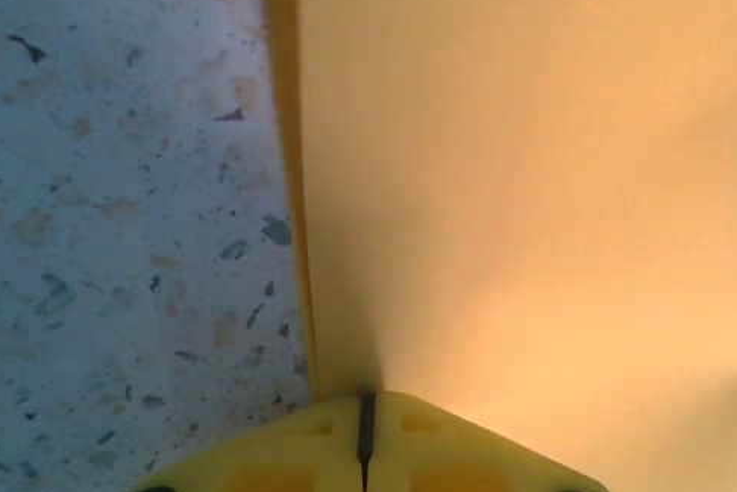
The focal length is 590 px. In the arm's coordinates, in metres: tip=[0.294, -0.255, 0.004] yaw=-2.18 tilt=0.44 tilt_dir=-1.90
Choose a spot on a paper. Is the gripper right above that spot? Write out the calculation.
Paper: pixel (537, 117)
Spot straight below the gripper: (364, 424)
Error right in the image ≈ 0.026 m
Error up in the image ≈ 0.047 m
Image right, in the arm's axes = (cos(yaw), sin(yaw)) = (cos(-2.18), sin(-2.18)) = (-0.572, -0.820)
Image up, in the arm's axes = (-sin(yaw), cos(yaw)) = (0.820, -0.572)
Move = error right × image right + error up × image up = 0.026 × (-0.572, -0.820) + 0.047 × (0.820, -0.572) = (0.024, -0.048) m
Target = tip + move = (0.294, -0.255) + (0.024, -0.048) = (0.318, -0.303) m
Length of the move = √(0.024² + (-0.048)²) = 0.054 m
Lined up (within 0.02 m)? 0.054 ≥ 0.02, so no
